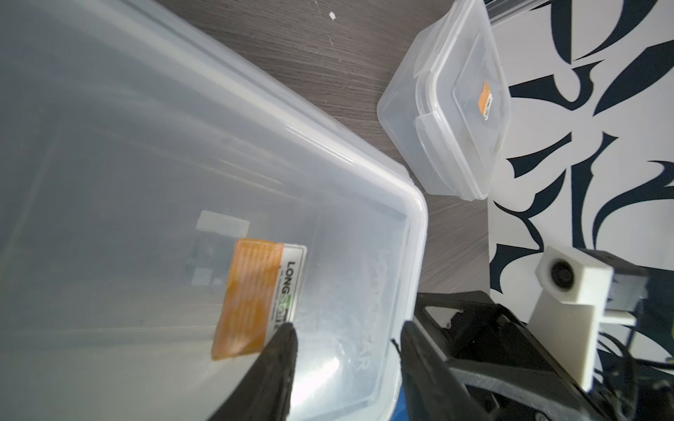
How far past the fingertips, in the pointing direction, is the lid seen at (462, 86)? Answer in a sentence.
The lid seen at (462, 86) lies ahead of the gripper tips, along the gripper axis, by 0.208 metres.

Which way should the end effector shift to line up with the lid seen at (462, 86), left or right? Answer in a sentence.
Relative to the gripper, the lid seen at (462, 86) is on the right.

vertical gripper-frame offset to the lid seen at (462, 86)? Answer in a sentence.
In the gripper's frame, the lid seen at (462, 86)'s up/down displacement from the approach line is 0.078 metres up.

